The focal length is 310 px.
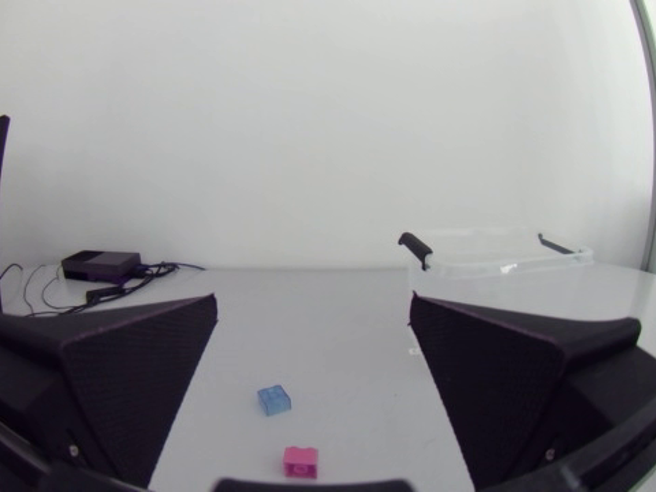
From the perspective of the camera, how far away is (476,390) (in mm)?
66

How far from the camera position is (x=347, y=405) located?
352 millimetres

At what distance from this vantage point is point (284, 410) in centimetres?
33.9

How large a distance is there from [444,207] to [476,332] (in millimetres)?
782

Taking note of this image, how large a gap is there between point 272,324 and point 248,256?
31.2 centimetres

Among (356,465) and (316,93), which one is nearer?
(356,465)

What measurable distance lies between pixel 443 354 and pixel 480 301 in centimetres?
30.6

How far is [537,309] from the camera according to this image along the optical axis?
363 millimetres

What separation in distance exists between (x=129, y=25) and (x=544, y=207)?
140.0cm

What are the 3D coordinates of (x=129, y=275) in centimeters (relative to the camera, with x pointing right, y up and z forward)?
(-52.7, -8.8, 70.4)

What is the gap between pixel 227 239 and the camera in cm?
80.1

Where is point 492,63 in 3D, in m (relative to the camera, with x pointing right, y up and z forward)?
(0.477, 0.503, 0.676)

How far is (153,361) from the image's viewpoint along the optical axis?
0.211 feet

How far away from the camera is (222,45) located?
654 mm

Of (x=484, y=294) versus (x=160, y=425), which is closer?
(x=160, y=425)

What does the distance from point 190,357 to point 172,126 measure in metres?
0.811

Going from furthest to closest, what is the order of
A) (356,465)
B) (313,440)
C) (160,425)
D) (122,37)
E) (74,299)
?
1. (122,37)
2. (74,299)
3. (313,440)
4. (356,465)
5. (160,425)

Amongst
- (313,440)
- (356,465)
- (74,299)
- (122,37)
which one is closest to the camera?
(356,465)

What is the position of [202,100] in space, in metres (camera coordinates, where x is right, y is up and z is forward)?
(-0.324, 0.376, 0.695)

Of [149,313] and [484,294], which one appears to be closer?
[149,313]

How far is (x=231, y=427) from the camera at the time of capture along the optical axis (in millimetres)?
306

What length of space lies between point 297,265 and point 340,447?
1.877 ft

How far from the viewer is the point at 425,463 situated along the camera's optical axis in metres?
0.252
